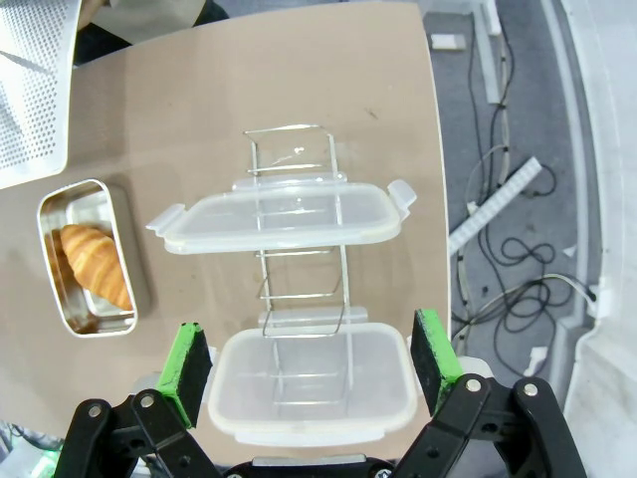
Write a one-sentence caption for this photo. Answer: A robot gripper reaches toward a wire rack and clear plastic containers on a table.
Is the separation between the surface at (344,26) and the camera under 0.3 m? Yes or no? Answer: No.
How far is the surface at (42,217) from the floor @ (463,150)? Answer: It comes to 1.270 m.
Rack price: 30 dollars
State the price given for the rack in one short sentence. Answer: The rack's price is 30 dollars.
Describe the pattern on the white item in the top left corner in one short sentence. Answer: It is covered in rows of small holes.
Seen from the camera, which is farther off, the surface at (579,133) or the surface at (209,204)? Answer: Probably the surface at (579,133).
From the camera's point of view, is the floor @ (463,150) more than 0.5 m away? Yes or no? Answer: Yes.
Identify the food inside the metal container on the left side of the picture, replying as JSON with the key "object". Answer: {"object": "croissant"}
